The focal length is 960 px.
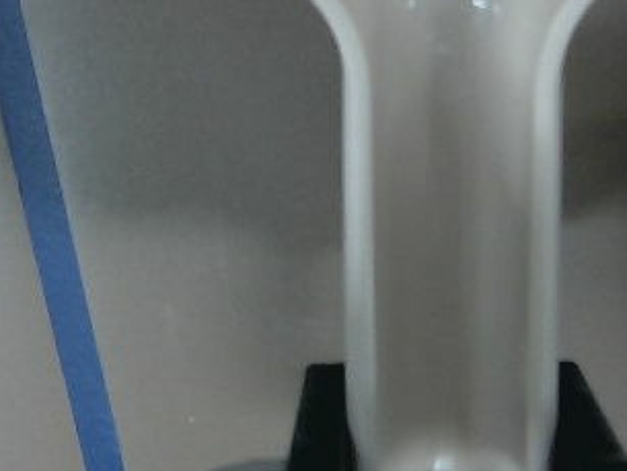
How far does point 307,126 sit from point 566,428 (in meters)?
0.095

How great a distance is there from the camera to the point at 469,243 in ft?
0.490

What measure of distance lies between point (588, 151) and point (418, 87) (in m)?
0.068

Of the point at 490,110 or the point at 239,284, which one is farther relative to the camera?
the point at 239,284

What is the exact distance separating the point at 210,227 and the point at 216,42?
0.136 feet

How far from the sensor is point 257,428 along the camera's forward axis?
0.763ft

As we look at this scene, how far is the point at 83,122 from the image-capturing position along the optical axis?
209 mm

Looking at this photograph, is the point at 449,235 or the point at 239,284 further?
the point at 239,284

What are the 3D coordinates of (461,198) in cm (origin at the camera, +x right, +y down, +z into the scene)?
(2.3, -0.6, 14.9)

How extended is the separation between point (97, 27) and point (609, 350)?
13.2cm

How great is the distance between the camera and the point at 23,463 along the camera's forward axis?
0.244 meters

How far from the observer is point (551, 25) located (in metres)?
0.140

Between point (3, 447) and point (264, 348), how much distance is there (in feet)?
0.233

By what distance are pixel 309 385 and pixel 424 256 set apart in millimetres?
26

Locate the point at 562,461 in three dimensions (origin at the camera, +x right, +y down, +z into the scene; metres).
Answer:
(0.034, 0.031, 0.130)

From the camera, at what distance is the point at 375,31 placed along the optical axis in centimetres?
14.4

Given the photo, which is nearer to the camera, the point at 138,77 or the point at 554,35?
the point at 554,35

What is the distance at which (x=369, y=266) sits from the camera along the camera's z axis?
0.146m

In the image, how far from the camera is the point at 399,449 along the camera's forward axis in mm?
152

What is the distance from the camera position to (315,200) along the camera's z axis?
8.26 inches

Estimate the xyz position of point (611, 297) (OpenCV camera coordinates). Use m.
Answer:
(0.066, 0.014, 0.211)
